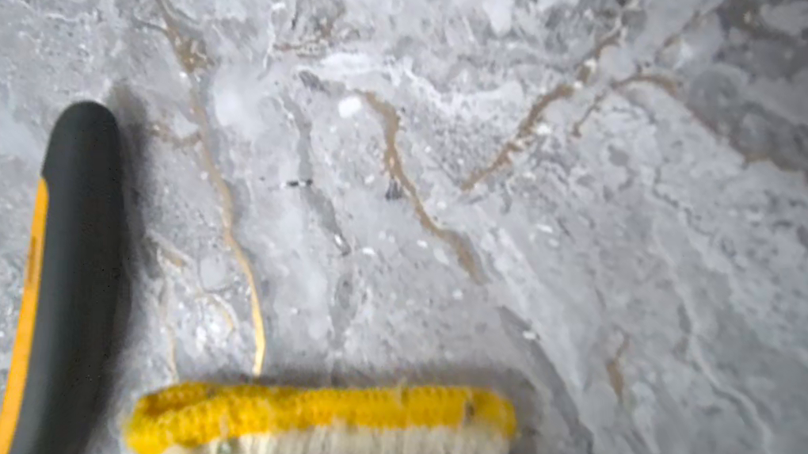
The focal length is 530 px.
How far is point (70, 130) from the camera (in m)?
0.120
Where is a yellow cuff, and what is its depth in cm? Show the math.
Position in the image: (321, 407)
Edge pixels: (127, 424), (509, 403)
Apparent size = sqrt((509 - 127)^2 + (424 - 403)^2) = 383 px
Physical size ≈ 7.4 cm
Depth = focal length * physical size / apparent size = 530 * 7.4 / 383 = 10.2 cm
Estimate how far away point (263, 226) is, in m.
0.119
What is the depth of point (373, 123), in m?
0.115
